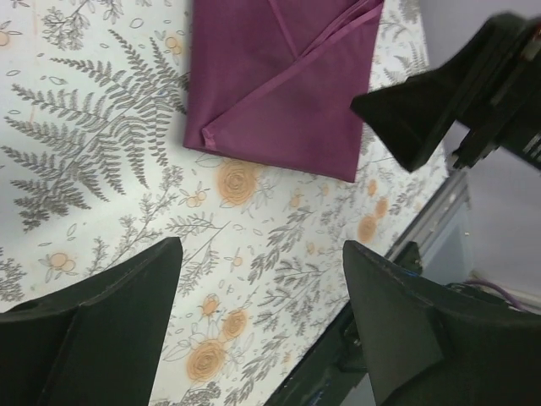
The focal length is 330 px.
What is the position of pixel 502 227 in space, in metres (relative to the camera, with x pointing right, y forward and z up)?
(0.450, 0.617, -0.040)

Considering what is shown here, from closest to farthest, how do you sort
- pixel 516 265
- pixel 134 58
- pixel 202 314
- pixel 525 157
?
pixel 525 157 → pixel 134 58 → pixel 202 314 → pixel 516 265

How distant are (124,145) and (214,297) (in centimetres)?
15.6

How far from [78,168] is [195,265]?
12.2cm

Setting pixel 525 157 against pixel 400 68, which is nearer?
pixel 525 157

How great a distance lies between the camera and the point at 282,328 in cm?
37.0

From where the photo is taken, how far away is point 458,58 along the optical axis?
0.595 ft

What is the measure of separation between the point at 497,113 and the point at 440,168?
1.278 feet

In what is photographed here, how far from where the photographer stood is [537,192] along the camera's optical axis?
1.763ft

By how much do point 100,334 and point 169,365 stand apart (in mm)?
241

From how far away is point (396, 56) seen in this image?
1.419ft

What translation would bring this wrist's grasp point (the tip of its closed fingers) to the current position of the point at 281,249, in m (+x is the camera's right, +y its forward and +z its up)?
(0.020, 0.203, -0.028)

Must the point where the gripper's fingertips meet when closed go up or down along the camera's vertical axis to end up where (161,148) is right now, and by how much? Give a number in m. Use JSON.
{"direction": "up", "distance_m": 0.063}

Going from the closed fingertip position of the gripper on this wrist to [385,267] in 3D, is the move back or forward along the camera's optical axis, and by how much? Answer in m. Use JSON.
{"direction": "back", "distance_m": 0.043}

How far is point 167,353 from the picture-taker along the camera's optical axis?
286mm

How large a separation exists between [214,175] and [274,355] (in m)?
0.215

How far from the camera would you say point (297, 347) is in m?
0.390

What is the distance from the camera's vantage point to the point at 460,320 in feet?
0.202

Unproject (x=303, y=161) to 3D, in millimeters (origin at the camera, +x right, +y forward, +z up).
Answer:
(40, 341, 46)

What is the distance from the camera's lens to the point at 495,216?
0.615 meters

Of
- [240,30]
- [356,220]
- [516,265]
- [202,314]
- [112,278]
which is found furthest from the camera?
[516,265]

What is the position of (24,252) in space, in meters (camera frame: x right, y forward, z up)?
(-0.155, 0.212, -0.030)

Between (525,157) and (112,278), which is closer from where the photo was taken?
(112,278)

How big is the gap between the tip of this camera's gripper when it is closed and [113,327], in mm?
76

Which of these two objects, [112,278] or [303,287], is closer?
[112,278]

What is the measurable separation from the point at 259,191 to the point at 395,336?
0.241 metres

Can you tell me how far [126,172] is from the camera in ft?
0.801
